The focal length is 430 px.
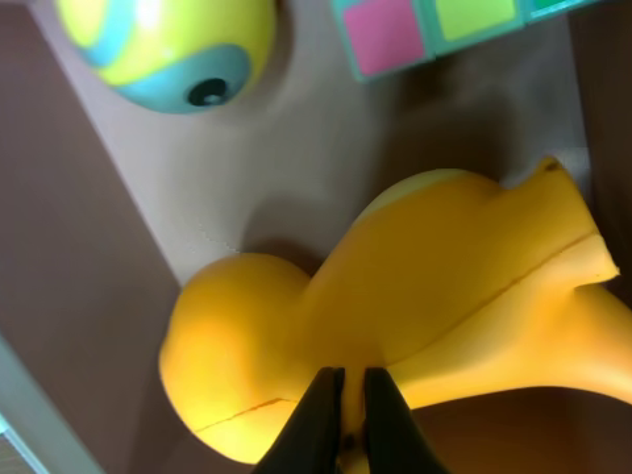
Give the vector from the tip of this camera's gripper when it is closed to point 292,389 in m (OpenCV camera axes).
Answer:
(-0.013, 0.005, 0.017)

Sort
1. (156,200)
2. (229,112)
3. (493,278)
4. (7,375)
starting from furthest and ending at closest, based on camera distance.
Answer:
(156,200)
(229,112)
(7,375)
(493,278)

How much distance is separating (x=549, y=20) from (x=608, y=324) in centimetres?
9.7

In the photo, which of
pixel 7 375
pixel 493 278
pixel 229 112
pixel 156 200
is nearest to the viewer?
pixel 493 278

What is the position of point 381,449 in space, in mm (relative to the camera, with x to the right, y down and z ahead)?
(9, 30, 60)

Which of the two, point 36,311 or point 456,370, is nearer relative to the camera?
point 456,370

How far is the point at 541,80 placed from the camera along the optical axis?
13.9 cm

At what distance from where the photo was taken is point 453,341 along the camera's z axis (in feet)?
0.313

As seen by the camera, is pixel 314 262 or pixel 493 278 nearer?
pixel 493 278

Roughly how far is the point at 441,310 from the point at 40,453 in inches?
5.43

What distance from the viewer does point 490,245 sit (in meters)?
0.099

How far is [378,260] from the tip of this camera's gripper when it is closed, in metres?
0.034

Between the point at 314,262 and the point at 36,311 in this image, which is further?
the point at 314,262

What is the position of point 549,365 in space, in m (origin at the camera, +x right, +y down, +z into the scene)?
(0.055, 0.030, 0.096)

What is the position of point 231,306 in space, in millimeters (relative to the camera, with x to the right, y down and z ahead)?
(-25, 21, 132)

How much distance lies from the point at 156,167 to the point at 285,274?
0.090 m

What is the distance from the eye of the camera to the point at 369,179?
17.1cm

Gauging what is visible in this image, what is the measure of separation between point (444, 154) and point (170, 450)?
0.164 m

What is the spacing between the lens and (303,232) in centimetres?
18.9

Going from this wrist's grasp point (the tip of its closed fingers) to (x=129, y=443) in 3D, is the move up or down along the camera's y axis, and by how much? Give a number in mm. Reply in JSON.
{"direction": "down", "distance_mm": 44}

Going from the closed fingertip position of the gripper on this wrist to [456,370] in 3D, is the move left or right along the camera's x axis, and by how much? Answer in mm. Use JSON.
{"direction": "right", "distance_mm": 25}

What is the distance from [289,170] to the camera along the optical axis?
179 millimetres

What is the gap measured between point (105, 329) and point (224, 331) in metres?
0.072

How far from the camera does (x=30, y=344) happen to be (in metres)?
0.149

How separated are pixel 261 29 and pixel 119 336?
5.14 inches

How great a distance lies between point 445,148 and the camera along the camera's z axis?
6.20 inches

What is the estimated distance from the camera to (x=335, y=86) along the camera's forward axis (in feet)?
0.524
